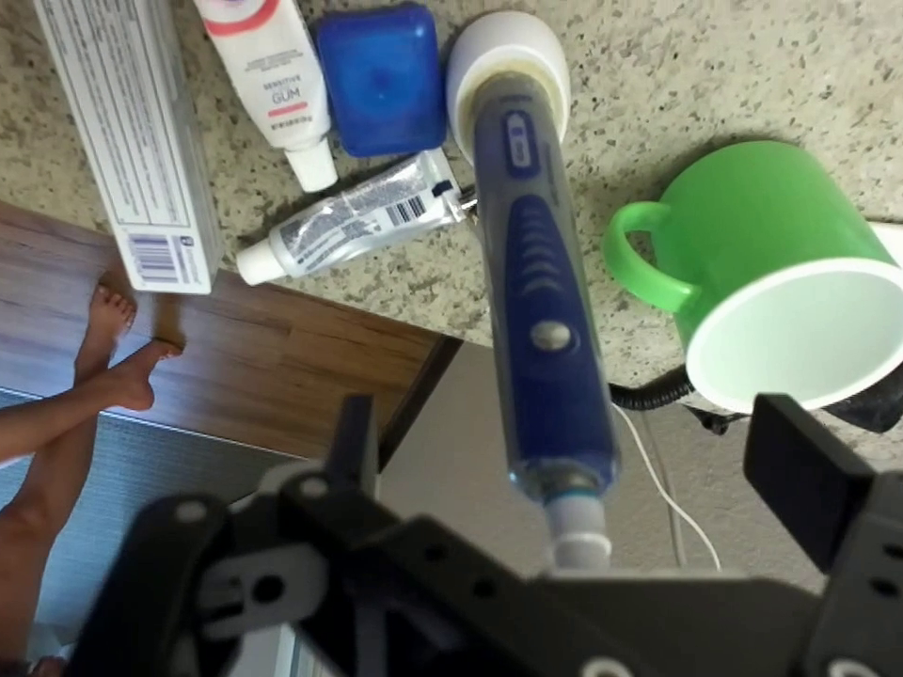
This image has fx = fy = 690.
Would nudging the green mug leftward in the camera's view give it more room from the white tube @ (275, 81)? no
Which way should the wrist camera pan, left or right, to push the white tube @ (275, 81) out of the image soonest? right
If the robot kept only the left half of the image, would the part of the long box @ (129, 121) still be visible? yes
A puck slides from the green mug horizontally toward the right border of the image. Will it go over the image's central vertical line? no
